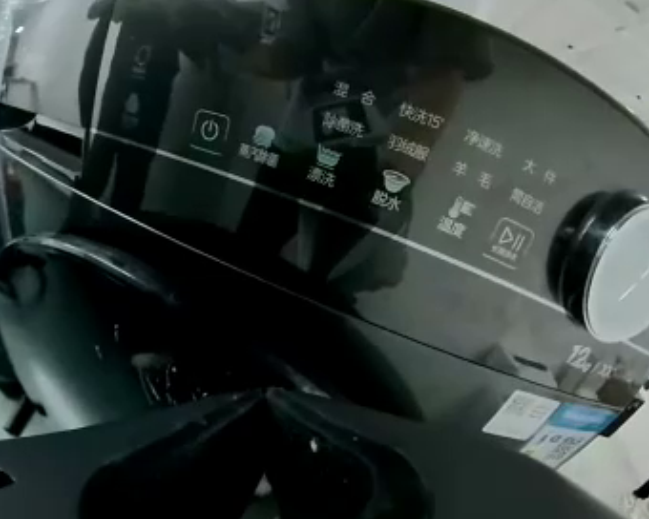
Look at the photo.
Determine whether the spot at pixel <79, 138> or the spot at pixel <371, 81> is closer to the camera.
The spot at pixel <371, 81>.
Distance from camera: which is greater, the spot at pixel <510, 111> or the spot at pixel <462, 277>?
The spot at pixel <462, 277>.
In terms of distance from the camera, does the spot at pixel <23, 416> exceed the washing machine located at <405, 109>? (yes/no)
Yes.
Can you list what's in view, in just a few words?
Washing machine, control panel, knob, stickers, black gripper
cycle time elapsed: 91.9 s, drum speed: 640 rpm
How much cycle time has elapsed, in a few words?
91.9 s
distance camera the spot at pixel <409, 109>
Use centimetres. Write numbers in words.
Nine centimetres.
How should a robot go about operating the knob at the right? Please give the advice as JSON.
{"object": "round knob", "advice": ["Grip it gently around its rim", "Turn it slowly instead of pulling on it", "Keep the gripper from scraping the glossy panel"]}
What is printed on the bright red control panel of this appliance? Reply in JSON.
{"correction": "The control panel is not bright red; it is dark, nearly black.", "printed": "White Chinese labels and icons, including a power symbol and a play/pause symbol"}
